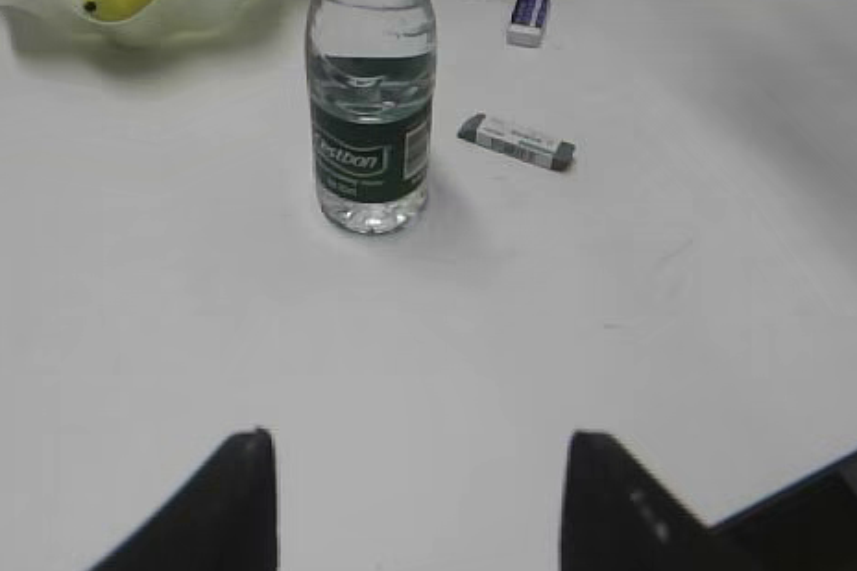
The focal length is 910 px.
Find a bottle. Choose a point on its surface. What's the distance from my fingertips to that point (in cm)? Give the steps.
Where the fingertips would meet: at (418, 521), depth ≈ 12.0 cm
Bottle: at (370, 65), depth ≈ 37.2 cm
Ahead = object depth - fingertip depth = 37.2 - 12.0 = 25.2 cm
Right of the fingertips ≈ -1.4 cm
Down from the fingertips ≈ -11.2 cm
Straight-line distance = √(ahead² + right² + down²) = √(25.2² + (-1.4)² + (-11.2)²) = 27.6 cm
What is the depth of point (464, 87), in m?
0.532
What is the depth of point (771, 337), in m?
0.422
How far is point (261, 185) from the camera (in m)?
0.479
